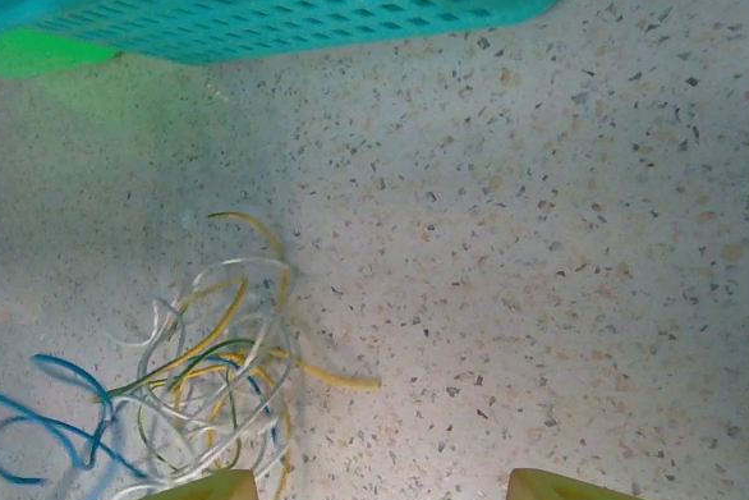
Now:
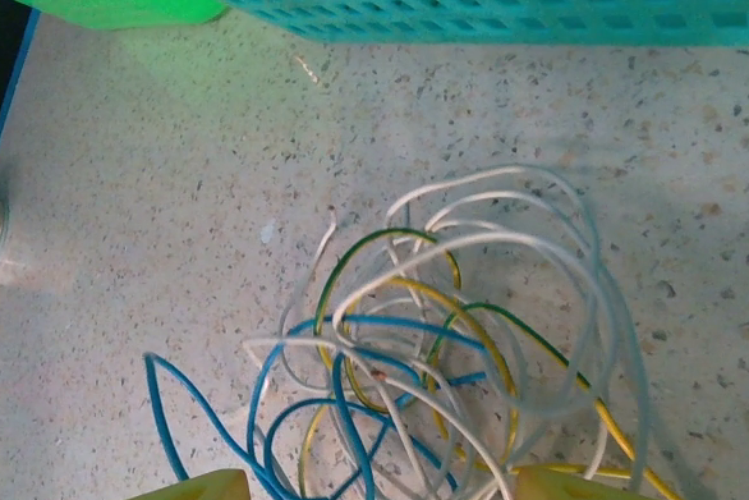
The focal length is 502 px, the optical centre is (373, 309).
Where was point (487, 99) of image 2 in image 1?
[316, 89]
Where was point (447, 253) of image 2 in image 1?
moved
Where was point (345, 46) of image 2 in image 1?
[218, 65]
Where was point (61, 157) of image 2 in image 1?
[7, 196]
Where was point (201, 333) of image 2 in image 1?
[150, 310]
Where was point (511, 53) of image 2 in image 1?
[327, 53]
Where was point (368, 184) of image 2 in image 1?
[250, 167]
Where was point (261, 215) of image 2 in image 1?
[179, 208]
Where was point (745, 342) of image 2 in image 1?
[473, 219]
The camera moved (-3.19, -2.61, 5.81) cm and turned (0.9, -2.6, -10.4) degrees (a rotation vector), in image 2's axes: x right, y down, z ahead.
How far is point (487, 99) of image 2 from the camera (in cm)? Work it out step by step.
Match in image 1: (316, 89)
Lens distortion: small
Corrected for the turn = (316, 89) rotated by (-0.9, 2.6, 10.4) degrees = (379, 94)
Shift in x = 379 − 487 = -108 px
Pixels from centre = 379 − 373 = 6 px
Depth = (focal length × move right − pixels from centre × move ahead) ÷ shift = (502 × (-3.19) − 6 × 5.81) ÷ (-108) = (-1601.38 − 34.86) ÷ (-108) = -1636.24 ÷ (-108) = 15.2 cm
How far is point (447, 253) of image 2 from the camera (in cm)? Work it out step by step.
Match in image 1: it moved, so can't triangulate
Estimated depth ≈ 14.5 cm
